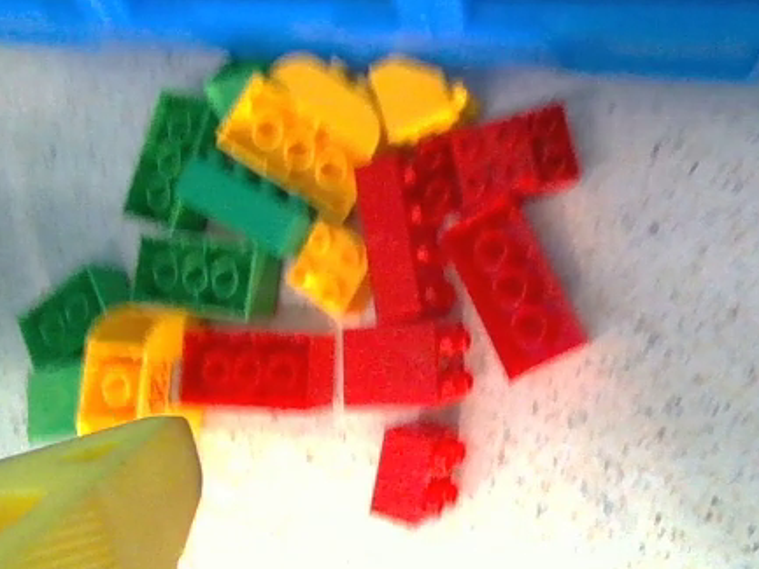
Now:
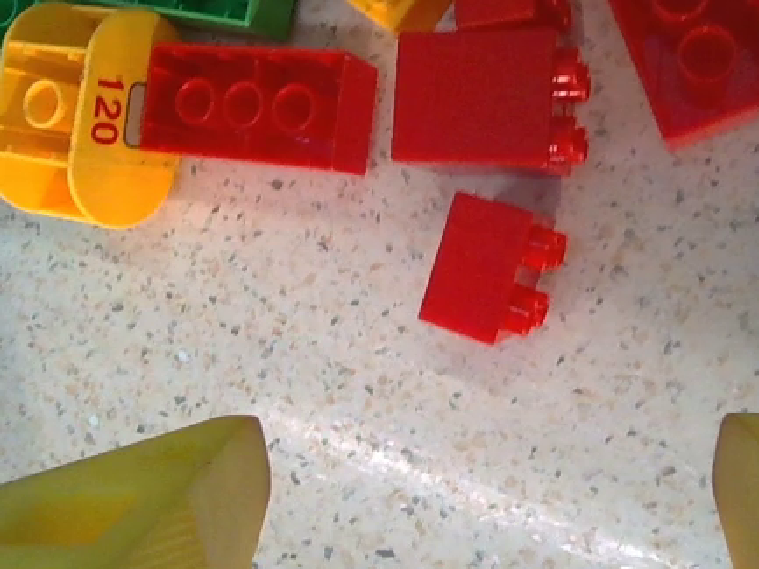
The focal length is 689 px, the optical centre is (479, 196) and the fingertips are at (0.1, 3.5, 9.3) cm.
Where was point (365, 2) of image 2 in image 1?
[320, 300]
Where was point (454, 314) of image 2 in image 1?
[394, 505]
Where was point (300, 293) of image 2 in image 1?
[295, 494]
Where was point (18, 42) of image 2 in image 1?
[96, 344]
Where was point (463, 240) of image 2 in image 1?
[393, 459]
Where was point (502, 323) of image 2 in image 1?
[427, 507]
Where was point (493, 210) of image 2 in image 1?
[410, 438]
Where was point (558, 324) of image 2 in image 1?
[468, 501]
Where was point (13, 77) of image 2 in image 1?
[94, 370]
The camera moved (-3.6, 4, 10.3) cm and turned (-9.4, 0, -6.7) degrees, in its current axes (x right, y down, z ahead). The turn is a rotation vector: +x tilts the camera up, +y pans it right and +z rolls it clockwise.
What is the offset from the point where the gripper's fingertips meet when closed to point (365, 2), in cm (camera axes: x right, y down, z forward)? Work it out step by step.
In image 1: (320, 300)
Lens distortion: small
Corrected for the turn = (320, 300) rotated by (9.4, 0, 6.7) degrees = (317, 167)
Parallax in y = 167 - 2 = 165 px
Pixels from centre = 167 - 196 = -29 px
Depth = (focal length * move down - pixels from centre * move ahead) / parallax = (689 * 4 - (-29) * 10.3) / 165 = (2756 - (-298.7)) / 165 = 3054.7 / 165 = 18.5 cm
Right of the camera = (x - centre x) * depth / focal length = (365 - 479) * 18.5 / 689 = -3.1 cm
Down from the camera = (y - centre y) * depth / focal length = (2 - 196) * 18.5 / 689 = -5.2 cm
From the fingertips = (right, down, depth) - fingertips = (-3.1, -5.2, 18.5) - (0.1, 3.5, 9.3) = (-3.2, -8.7, 9.2) cm
Would the fingertips close on that exact spot? no
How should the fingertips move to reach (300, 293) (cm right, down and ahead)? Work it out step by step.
In image 1: (295, 494)
Lens distortion: too large to triangulate
Depth ~ 20.3 cm
Right of the camera = (x - centre x) * depth / focal length = (300 - 479) * 20.3 / 689 = -5.3 cm
Down from the camera = (y - centre y) * depth / focal length = (293 - 196) * 20.3 / 689 = 2.9 cm
From the fingertips = (right, down, depth) - fingertips = (-5.3, 2.9, 20.3) - (0.1, 3.5, 9.3) = (-5.4, -0.6, 11.0) cm
Would the fingertips close on that exact spot? no
